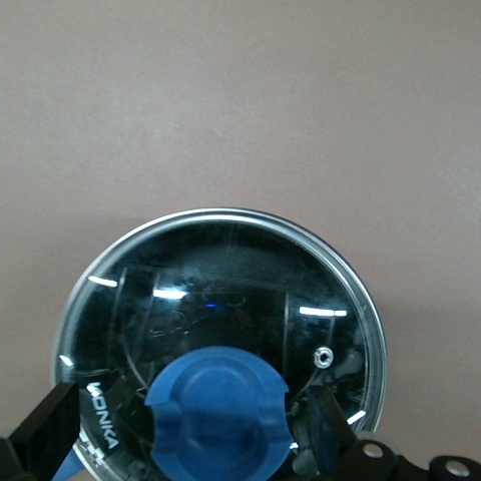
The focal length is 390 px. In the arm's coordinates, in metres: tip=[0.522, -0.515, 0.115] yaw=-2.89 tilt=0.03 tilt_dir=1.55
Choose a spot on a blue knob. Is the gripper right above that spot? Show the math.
Blue knob: at (216, 415)
Where the gripper would land: (195, 391)
Gap right in the picture ~ 0.009 m
Gap up in the picture ~ -0.001 m
Picture right, in the arm's axes = (cos(yaw), sin(yaw)) = (cos(-2.89), sin(-2.89)) = (-0.969, -0.249)
Picture up, in the arm's axes = (-sin(yaw), cos(yaw)) = (0.249, -0.969)
Move = gap right * picture right + gap up * picture up = 0.009 * (-0.969, -0.249) + (-0.001) * (0.249, -0.969) = (-0.009, -0.001) m
New position = tip + move = (0.522, -0.515) + (-0.009, -0.001) = (0.513, -0.516) m
Distance to move = sqrt((-0.009)**2 + (-0.001)**2) = 0.009 m
Lined up (within 0.02 m)? 0.009 < 0.02, so yes
